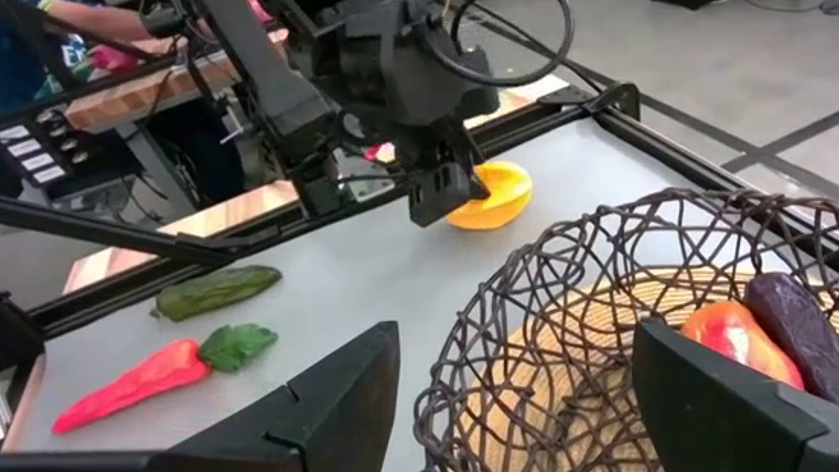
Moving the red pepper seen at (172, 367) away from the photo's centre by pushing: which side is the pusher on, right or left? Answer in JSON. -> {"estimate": "right"}
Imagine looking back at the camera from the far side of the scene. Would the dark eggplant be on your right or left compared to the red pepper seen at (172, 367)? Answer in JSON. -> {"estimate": "left"}
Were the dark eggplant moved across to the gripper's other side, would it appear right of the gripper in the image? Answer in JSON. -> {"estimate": "no"}
